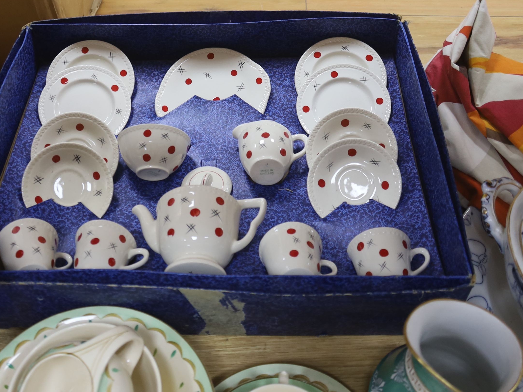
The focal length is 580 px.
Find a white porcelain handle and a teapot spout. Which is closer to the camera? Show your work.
White porcelain handle: pixel (490, 206), depth: about 46.5 cm
Teapot spout: pixel (147, 226), depth: about 53.5 cm
Depths: 46.5 < 53.5
Closer: white porcelain handle
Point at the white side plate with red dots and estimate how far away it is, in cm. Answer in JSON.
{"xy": [213, 80], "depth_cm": 69.5}
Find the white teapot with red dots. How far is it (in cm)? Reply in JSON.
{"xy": [197, 228], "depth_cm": 50.0}
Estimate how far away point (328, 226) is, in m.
0.570
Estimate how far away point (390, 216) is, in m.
0.571
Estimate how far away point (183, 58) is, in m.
0.701
